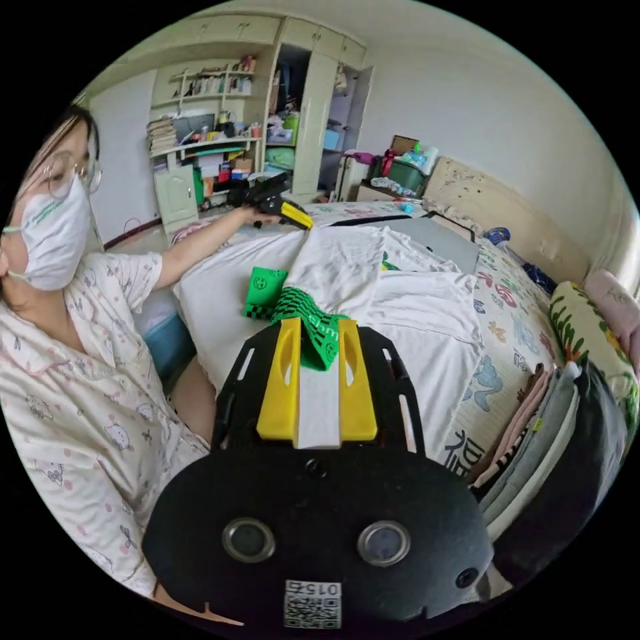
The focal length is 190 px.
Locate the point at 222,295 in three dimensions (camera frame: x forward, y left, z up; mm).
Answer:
(343, 194, 60)

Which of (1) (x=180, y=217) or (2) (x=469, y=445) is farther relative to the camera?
(1) (x=180, y=217)

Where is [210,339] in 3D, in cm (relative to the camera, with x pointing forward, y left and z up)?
(27.5, 17.8, -2.3)

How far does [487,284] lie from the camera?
0.586 m

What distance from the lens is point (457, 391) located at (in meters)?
0.278

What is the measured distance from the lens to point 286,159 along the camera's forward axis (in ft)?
6.488

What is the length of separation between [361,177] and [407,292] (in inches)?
98.42

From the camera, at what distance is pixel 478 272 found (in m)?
0.654

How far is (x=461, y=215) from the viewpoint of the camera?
4.720 feet

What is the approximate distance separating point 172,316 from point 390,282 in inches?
29.98

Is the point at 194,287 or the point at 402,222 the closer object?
the point at 194,287

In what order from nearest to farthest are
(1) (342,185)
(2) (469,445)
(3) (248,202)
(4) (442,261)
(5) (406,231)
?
(2) (469,445)
(3) (248,202)
(4) (442,261)
(5) (406,231)
(1) (342,185)

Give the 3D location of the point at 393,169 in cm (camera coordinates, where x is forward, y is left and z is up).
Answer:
(165.5, -85.2, 181.8)

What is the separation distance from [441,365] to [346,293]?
229 millimetres

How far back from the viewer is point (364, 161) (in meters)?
1.808

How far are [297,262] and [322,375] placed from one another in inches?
10.48

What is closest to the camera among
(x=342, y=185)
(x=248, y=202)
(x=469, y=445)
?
(x=469, y=445)

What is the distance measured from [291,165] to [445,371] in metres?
2.990

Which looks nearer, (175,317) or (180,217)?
(175,317)

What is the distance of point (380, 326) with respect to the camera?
0.336 metres

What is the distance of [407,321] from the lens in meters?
0.353

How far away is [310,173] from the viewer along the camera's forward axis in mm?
2280

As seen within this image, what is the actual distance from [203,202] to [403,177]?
8.589 ft
